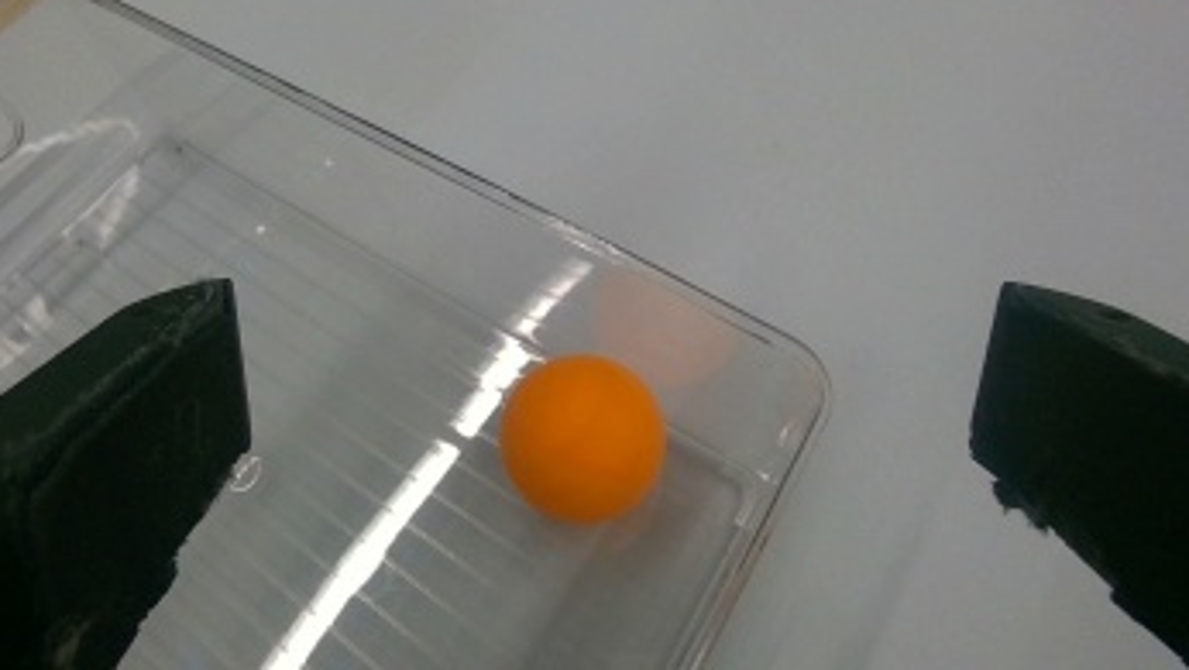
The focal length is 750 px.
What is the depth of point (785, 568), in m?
0.190
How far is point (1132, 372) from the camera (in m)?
0.069
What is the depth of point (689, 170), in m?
0.256
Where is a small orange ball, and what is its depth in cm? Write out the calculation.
Location: (582, 434)
Edges: (499, 439), (668, 439)
Size in pixels = 668 - 499 = 169 px
Real size ≈ 4.1 cm
Distance from the camera = focal length × real size / size in pixels = 750 × 4.1 / 169 = 18.2 cm
